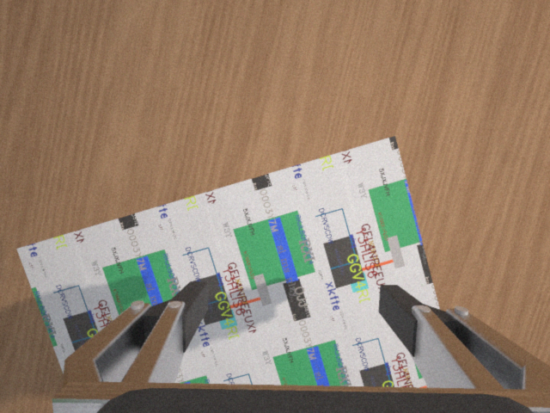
The distance from the camera to the surface at <89, 13> is 18.3 centimeters.
Along the camera's viewing axis, the surface at <17, 263> is 19.7 centimeters out.
Relative to the camera, the surface at <339, 169> sits at a depth of 18.9 centimeters.
The Euclidean distance from the surface at <472, 128> to the surface at <461, 187> measures 4.3 centimeters.
